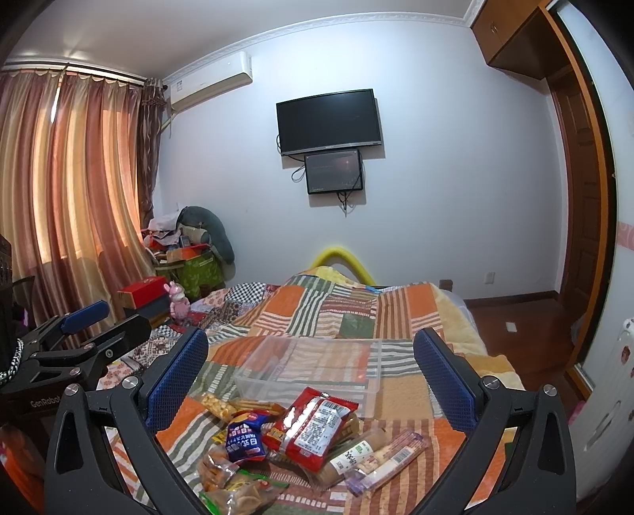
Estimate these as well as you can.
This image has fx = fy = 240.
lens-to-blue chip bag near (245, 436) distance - 272 mm
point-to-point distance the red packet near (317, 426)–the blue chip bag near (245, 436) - 105 mm
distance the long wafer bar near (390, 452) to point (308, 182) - 1673 mm
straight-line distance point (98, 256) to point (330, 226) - 1820 mm
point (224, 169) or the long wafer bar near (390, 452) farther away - Point (224, 169)
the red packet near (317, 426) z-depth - 270 mm
